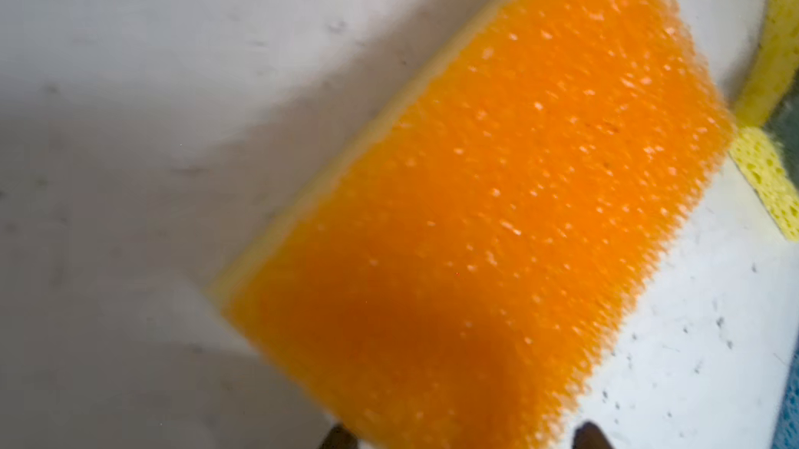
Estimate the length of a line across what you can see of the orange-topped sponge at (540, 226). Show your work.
Actual span ≈ 11.3 cm
Endpoints: (346, 425), (701, 62)
Apparent span = √((701 − 346)² + (425 − 62)²) = 508 px
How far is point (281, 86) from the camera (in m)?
0.098
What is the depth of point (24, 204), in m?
0.079
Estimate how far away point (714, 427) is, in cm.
17.4
